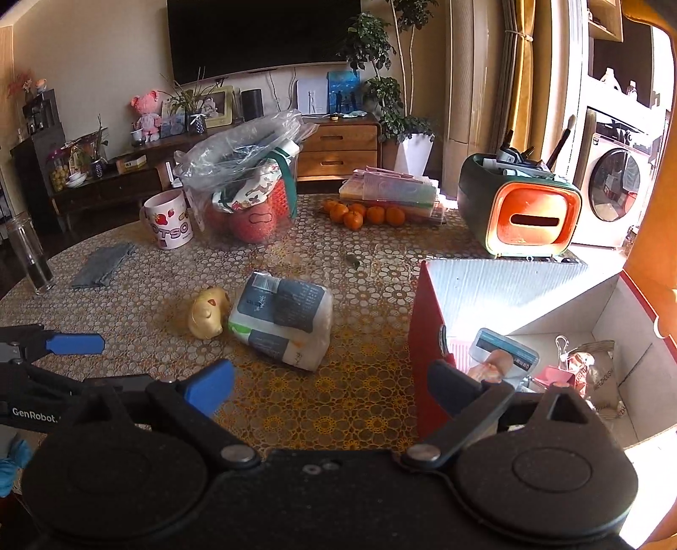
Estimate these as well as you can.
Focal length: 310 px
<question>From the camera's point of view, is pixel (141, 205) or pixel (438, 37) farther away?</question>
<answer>pixel (141, 205)</answer>
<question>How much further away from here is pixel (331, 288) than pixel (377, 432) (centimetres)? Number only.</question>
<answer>16.9</answer>
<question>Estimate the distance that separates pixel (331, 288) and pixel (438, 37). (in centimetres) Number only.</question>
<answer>178.0</answer>
